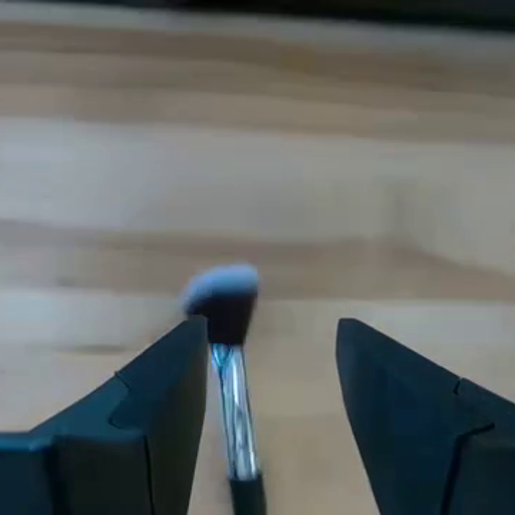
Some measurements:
<question>Project the fingertip-to-pale-tipped brush seen at column 229, row 358 vector onto the approach axis: how long is it in cm? Leave out the unit.</question>
<answer>4.1</answer>
<question>On which side, left or right, of the fingers is the pale-tipped brush seen at column 229, row 358?</question>
<answer>left</answer>
<question>How big a vertical shift, in the tool frame, aims the gripper at the pale-tipped brush seen at column 229, row 358 in cm?</question>
<answer>2.9 down</answer>
